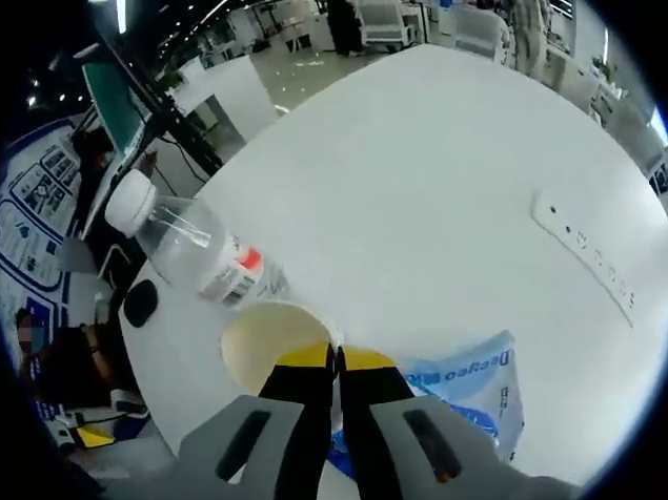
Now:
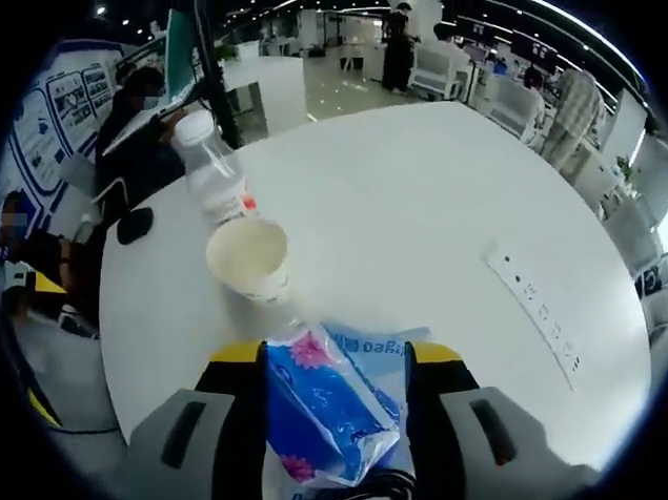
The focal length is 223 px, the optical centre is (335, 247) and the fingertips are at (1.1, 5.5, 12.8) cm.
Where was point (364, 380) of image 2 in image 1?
[457, 410]
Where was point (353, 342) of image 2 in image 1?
[433, 376]
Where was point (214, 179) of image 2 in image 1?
[191, 253]
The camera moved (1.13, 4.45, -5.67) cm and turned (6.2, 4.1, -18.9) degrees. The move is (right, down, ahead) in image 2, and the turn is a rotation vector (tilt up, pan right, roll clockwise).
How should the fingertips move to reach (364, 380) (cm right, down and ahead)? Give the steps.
Same point in image 1: (457, 410)
Lens distortion: too large to triangulate
Depth by eye ≈ 16.6 cm
Right of the camera ≈ 2.5 cm
Down from the camera ≈ 11.5 cm
From the fingertips = (right, down, depth) − fingertips = (2.5, 11.5, 16.6) − (1.1, 5.5, 12.8) = (1.4, 6.0, 3.8) cm
If I closed now, would that point be between the fingertips? no
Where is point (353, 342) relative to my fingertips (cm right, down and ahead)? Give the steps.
Same point in image 1: (433, 376)
Lens distortion: too large to triangulate
Depth by eye ≈ 18.4 cm
Right of the camera ≈ 1.6 cm
Down from the camera ≈ 8.5 cm
From the fingertips = (right, down, depth) − fingertips = (1.6, 8.5, 18.4) − (1.1, 5.5, 12.8) = (0.5, 3.0, 5.6) cm
If I closed now, would that point be between the fingertips? no
